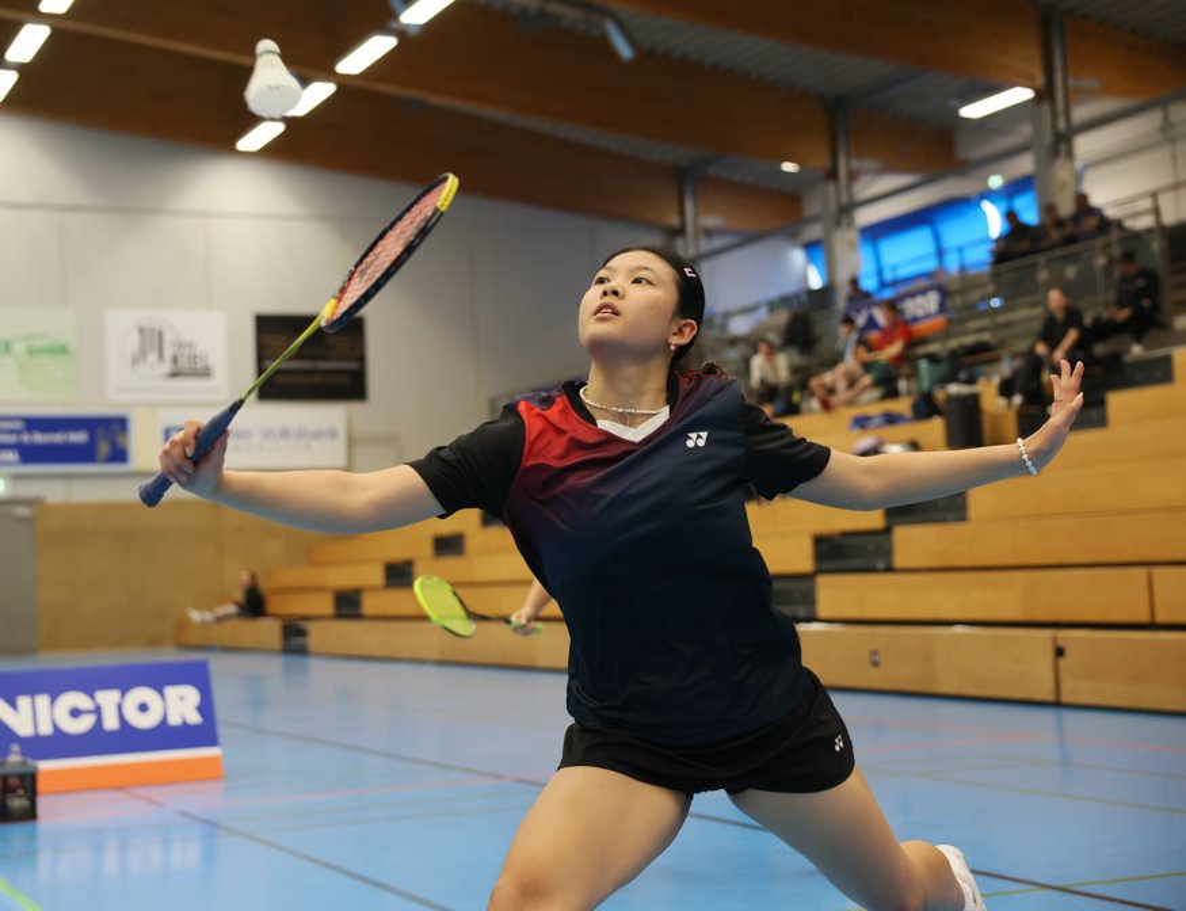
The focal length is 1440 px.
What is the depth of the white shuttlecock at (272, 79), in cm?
428.3
